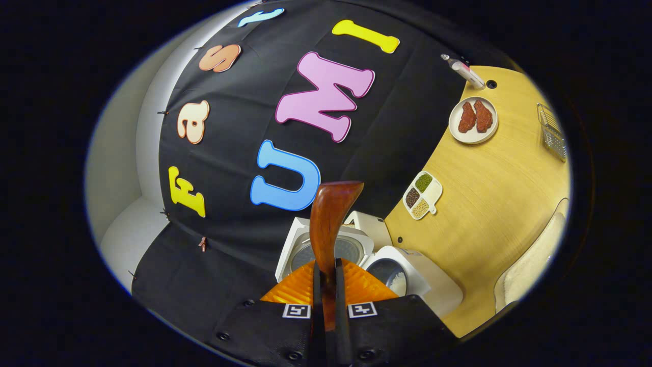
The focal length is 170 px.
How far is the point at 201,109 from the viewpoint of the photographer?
52.8cm

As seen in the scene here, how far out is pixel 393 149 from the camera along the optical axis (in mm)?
625

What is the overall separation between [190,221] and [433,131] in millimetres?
1363

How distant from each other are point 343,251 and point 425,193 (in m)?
0.368

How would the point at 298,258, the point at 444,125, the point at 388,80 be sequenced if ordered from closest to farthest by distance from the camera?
the point at 298,258
the point at 388,80
the point at 444,125

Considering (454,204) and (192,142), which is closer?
(454,204)

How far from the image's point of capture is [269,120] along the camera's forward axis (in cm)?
57.6

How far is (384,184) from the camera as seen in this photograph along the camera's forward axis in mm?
708

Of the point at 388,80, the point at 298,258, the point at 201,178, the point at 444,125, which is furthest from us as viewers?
the point at 201,178

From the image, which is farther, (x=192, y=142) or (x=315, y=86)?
(x=192, y=142)

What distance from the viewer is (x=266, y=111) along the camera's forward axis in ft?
1.834

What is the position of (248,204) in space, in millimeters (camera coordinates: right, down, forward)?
(-368, 90, 710)

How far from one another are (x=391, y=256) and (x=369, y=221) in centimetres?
29.0

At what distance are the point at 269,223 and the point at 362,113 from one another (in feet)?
2.250

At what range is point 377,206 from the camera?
75.4cm

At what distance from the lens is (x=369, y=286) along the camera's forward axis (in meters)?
0.086

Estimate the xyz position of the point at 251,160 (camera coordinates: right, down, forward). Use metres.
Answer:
(-0.321, -0.130, 0.648)

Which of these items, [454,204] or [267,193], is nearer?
[454,204]

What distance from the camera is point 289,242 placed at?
347 millimetres

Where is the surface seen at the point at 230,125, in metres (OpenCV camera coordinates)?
(-0.418, -0.307, 0.576)

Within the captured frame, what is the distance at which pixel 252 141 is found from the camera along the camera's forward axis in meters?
0.615

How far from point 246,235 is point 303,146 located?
570 mm

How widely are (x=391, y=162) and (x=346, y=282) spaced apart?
649 mm
